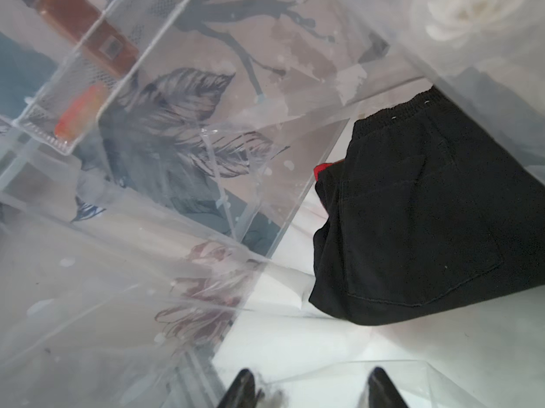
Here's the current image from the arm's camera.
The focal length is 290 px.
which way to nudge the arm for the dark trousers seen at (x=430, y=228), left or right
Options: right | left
right
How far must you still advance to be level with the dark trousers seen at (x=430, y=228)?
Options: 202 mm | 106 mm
202 mm
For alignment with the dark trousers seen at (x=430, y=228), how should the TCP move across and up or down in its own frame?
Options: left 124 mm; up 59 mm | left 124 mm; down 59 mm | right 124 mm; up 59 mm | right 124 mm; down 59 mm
right 124 mm; down 59 mm
